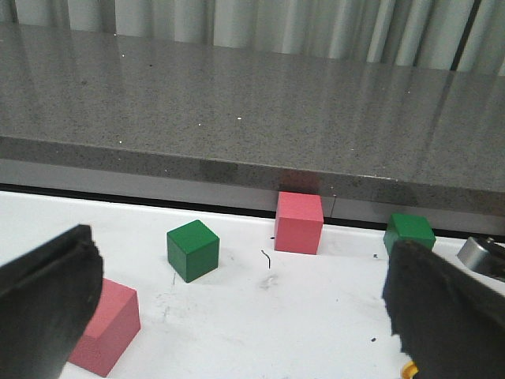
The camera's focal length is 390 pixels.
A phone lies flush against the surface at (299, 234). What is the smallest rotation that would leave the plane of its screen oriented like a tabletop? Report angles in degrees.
89 deg
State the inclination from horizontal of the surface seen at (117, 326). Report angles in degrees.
89 deg
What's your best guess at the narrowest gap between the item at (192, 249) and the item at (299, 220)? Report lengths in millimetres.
83mm
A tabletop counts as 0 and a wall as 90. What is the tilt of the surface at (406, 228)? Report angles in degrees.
2 deg
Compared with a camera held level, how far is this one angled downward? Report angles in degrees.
34 deg
